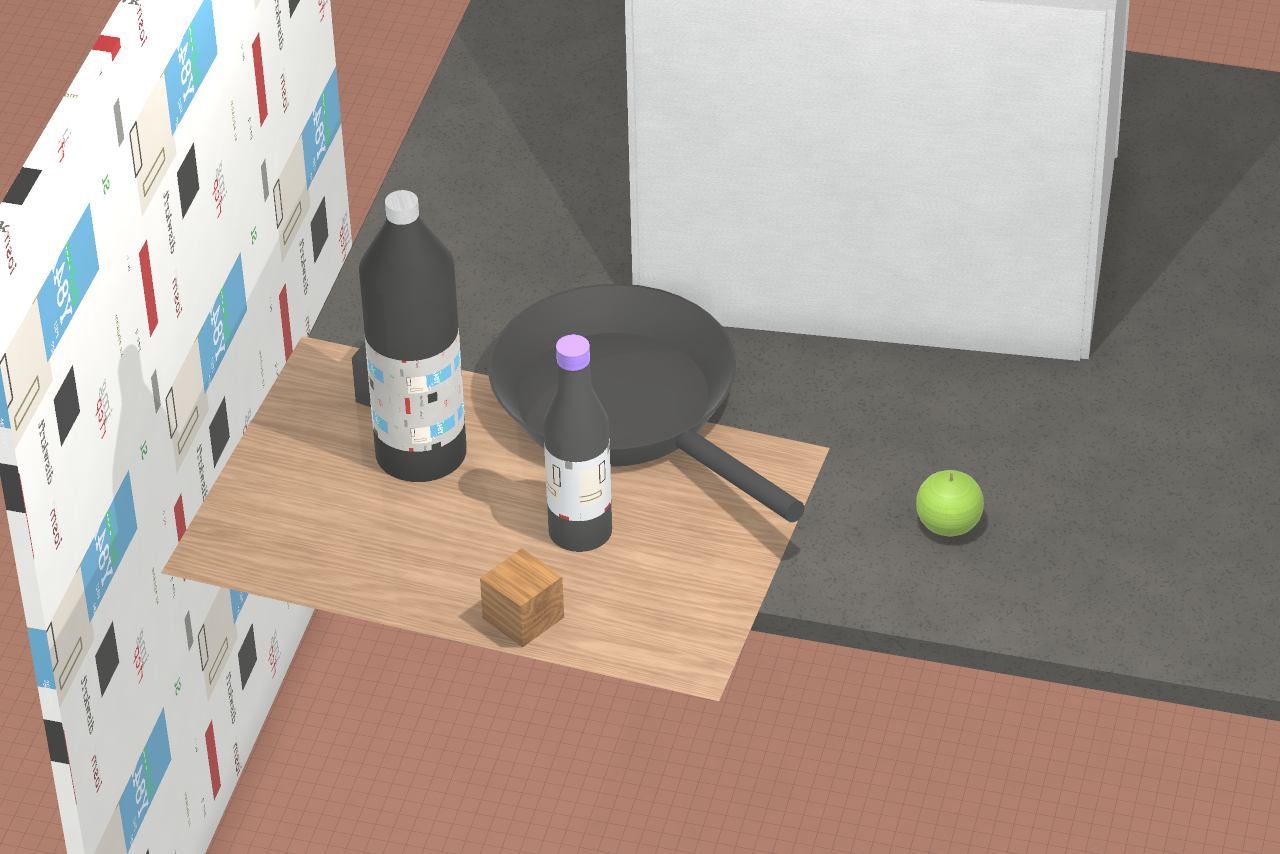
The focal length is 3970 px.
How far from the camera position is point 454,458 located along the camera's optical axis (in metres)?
3.785

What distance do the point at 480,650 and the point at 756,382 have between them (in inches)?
39.85

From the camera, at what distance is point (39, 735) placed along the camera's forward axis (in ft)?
15.429

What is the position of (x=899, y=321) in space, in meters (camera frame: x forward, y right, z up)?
(3.898, 0.255, 0.104)

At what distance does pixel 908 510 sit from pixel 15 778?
1.382 m

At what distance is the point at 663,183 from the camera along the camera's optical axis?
3.830 meters

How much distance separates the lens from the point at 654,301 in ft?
12.848

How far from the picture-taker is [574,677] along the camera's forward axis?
4755 mm

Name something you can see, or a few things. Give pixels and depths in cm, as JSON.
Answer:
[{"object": "pan", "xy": [635, 376], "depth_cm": 388.2}]

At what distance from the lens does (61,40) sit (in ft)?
18.707

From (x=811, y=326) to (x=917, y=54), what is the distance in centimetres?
36.0

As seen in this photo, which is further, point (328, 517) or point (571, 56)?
point (571, 56)

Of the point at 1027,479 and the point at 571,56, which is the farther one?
the point at 571,56

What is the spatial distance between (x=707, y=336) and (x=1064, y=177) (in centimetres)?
39.1

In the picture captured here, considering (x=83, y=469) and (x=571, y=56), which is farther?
(x=571, y=56)

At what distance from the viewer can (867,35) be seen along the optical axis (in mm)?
3668

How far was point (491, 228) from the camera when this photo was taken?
405.9cm

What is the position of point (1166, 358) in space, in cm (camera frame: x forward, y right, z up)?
(389.3, 51.6, 6.7)
